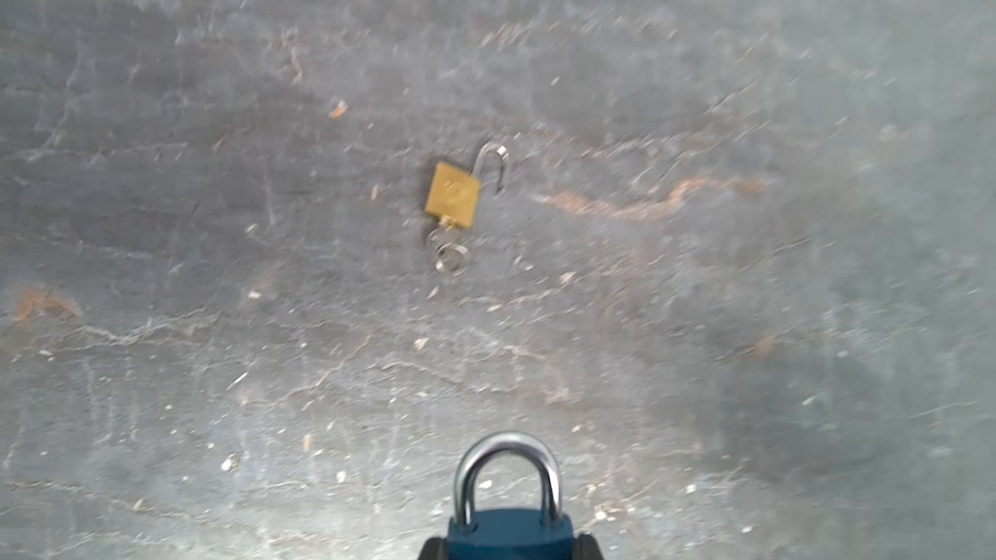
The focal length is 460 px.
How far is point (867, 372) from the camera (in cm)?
34.5
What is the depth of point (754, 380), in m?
0.305
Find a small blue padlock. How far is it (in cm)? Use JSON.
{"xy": [509, 547], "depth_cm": 8.4}
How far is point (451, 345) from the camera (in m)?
0.235
